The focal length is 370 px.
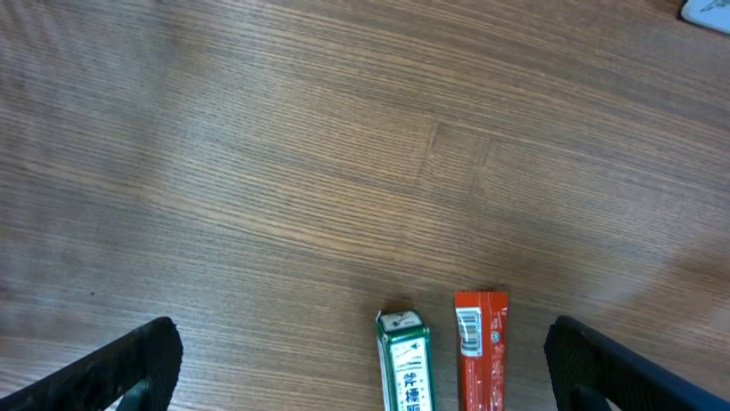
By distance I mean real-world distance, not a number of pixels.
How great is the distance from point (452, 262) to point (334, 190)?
92 mm

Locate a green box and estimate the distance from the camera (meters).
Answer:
(406, 368), 0.225 meters

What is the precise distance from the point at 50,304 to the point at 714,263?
453 mm

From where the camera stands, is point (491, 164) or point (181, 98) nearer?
point (181, 98)

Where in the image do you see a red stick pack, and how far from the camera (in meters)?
(481,354), 0.247 meters

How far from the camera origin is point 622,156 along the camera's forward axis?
9.98 inches

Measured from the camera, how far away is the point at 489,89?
0.239 metres

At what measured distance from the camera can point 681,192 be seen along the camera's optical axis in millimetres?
261

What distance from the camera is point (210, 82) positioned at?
220 mm

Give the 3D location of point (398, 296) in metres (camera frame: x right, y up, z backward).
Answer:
(0.022, -0.060, -0.247)

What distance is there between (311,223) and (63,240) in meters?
0.150

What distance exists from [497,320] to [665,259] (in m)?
0.136

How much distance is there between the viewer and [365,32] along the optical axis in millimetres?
227

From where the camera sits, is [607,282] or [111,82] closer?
[111,82]

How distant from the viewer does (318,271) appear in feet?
0.787

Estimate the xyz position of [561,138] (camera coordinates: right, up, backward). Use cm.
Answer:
(13.2, 4.6, -24.7)

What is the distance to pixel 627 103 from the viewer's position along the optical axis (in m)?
0.250

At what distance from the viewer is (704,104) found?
255mm
